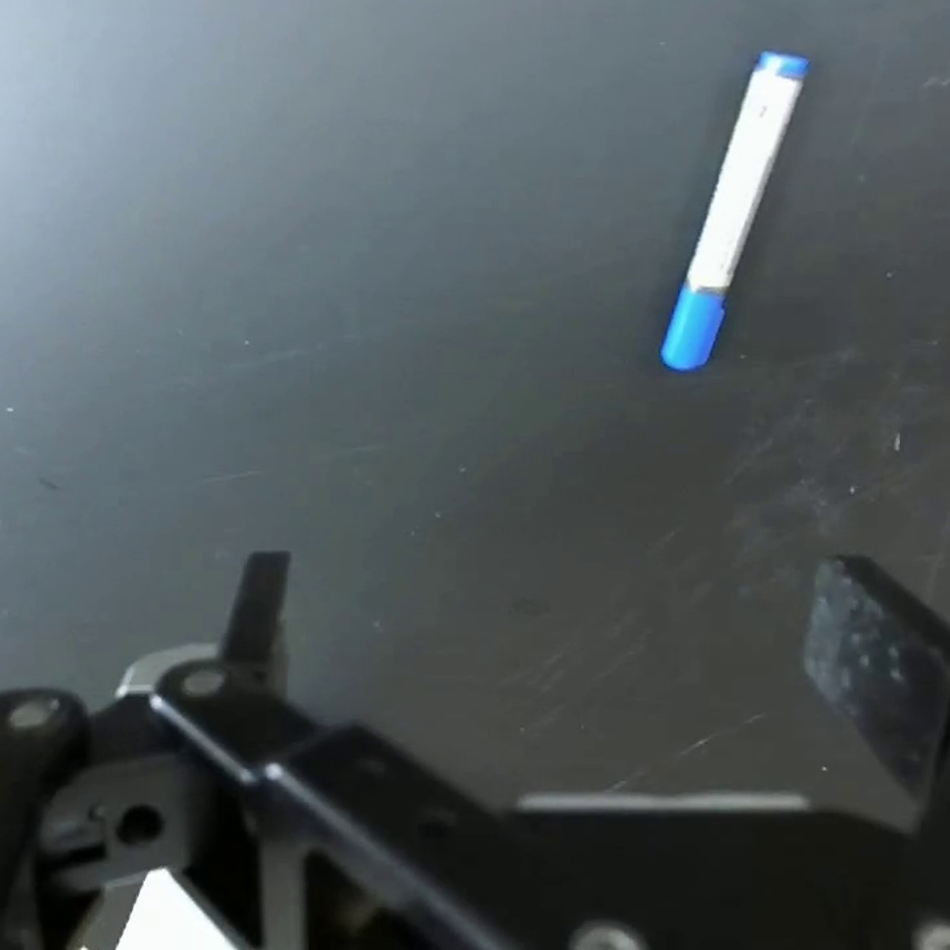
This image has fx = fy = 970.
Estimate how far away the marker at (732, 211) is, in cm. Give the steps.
True size ≈ 13.3 cm
Opposite edges: (680, 369), (785, 54)
Size in pixels = √((785 - 680)² + (369 - 54)²) = 332 px
Distance = focal length × true size / size in pixels = 970 × 13.3 / 332 = 38.9 cm
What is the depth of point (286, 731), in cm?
10.2
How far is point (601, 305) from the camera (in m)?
0.44
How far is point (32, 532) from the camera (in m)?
0.56
